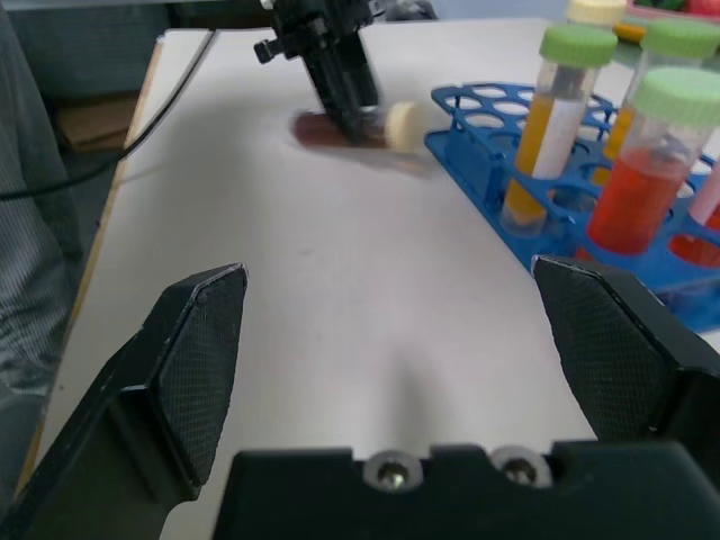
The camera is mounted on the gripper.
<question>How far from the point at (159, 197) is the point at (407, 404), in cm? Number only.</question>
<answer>21.7</answer>
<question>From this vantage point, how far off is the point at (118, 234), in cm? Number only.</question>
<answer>26.7</answer>
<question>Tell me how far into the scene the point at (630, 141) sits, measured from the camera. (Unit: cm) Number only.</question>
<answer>17.2</answer>
